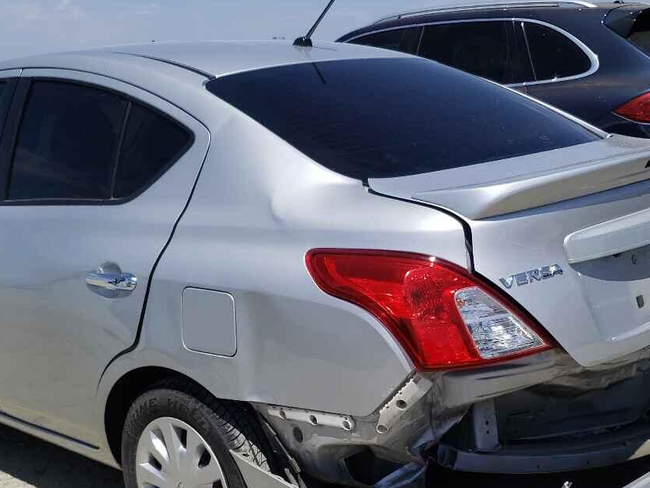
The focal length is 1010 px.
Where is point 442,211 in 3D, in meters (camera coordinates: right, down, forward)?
(0.29, -0.08, 2.54)

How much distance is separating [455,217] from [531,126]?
112 cm

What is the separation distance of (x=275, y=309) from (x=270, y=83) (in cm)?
98

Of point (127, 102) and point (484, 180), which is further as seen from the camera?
point (127, 102)

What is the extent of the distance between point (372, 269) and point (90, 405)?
1.38m

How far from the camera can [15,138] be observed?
388 centimetres

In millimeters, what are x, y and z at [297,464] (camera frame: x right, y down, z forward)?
(-78, 628, 2836)

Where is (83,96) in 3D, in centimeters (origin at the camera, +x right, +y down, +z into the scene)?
(-86, -52, 365)

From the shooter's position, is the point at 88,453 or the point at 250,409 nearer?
the point at 250,409

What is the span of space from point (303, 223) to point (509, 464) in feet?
2.80

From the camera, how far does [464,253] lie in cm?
246

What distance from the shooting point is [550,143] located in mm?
3345

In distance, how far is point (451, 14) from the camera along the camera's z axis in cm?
802

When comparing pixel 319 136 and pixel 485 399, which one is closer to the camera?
pixel 485 399

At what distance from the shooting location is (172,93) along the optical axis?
3.34 meters

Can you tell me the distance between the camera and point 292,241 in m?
2.75

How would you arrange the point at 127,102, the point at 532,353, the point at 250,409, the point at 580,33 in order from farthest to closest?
the point at 580,33
the point at 127,102
the point at 250,409
the point at 532,353

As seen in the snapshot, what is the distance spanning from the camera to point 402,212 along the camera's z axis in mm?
2588

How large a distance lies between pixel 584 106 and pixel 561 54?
531 mm

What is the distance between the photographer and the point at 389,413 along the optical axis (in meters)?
2.51

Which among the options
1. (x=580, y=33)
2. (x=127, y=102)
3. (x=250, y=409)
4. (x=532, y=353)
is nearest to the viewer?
(x=532, y=353)

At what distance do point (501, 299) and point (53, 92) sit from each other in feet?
6.75

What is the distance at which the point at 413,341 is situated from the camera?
2441mm
